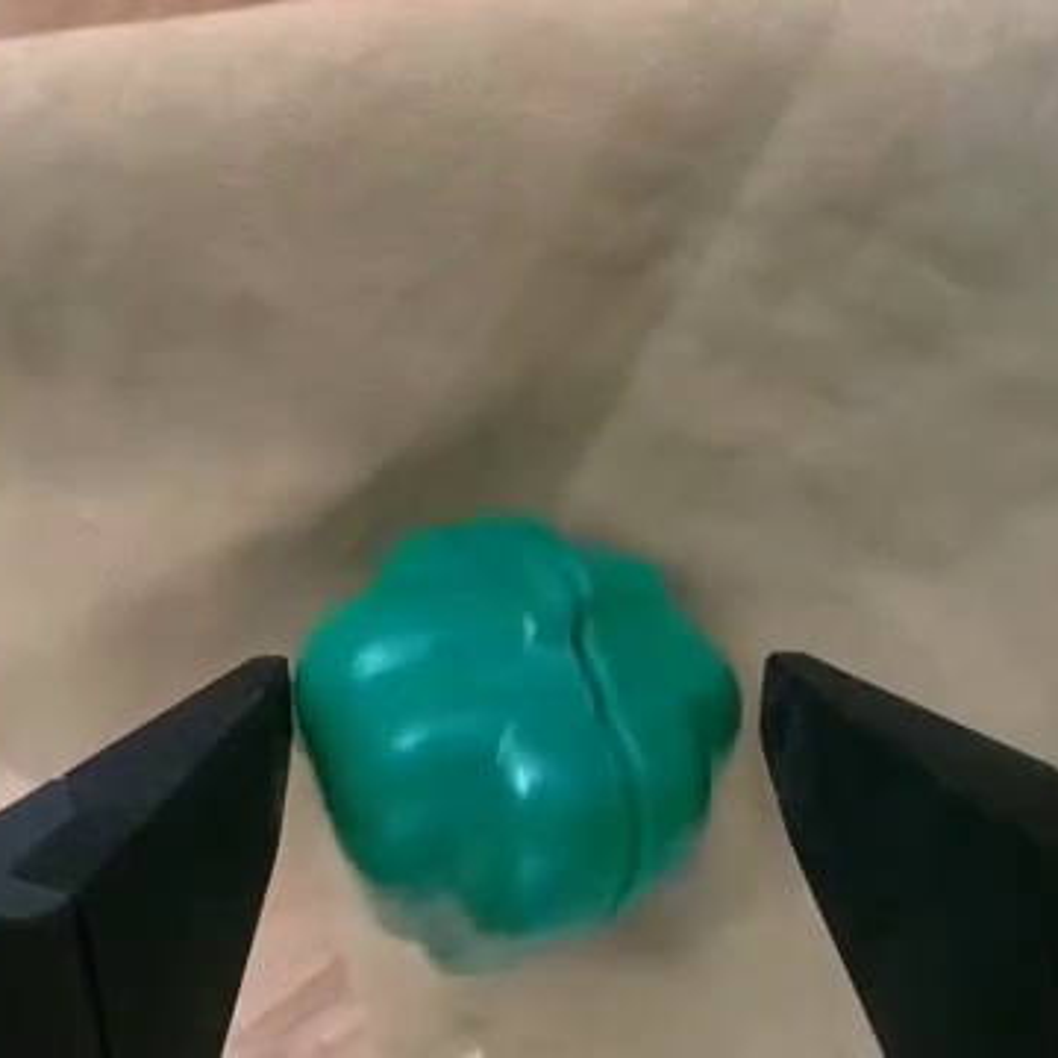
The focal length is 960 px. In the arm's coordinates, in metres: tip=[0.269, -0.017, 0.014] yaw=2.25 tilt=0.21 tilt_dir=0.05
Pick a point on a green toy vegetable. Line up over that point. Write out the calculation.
Green toy vegetable: pixel (515, 733)
Spot straight below the gripper: (540, 691)
Gap right in the picture ≈ -0.002 m
Gap up in the picture ≈ 0.009 m, ignoring height (the point only appears below the landing spot because of the viewpoint)
Picture right, in the arm's axes = (cos(yaw), sin(yaw)) = (cos(2.25), sin(2.25)) = (-0.628, 0.778)
Picture up, in the arm's axes = (-sin(yaw), cos(yaw)) = (-0.778, -0.628)
Move = gap right · picture right + gap up · picture up = -0.002 · (-0.628, 0.778) + 0.009 · (-0.778, -0.628) = (-0.006, -0.007) m
Target = tip + move = (0.269, -0.017) + (-0.006, -0.007) = (0.263, -0.024) m
Distance to move = √((-0.006)² + (-0.007)²) = 0.009 m
Lined up already (within 0.02 m)? 0.009 < 0.02, so yes
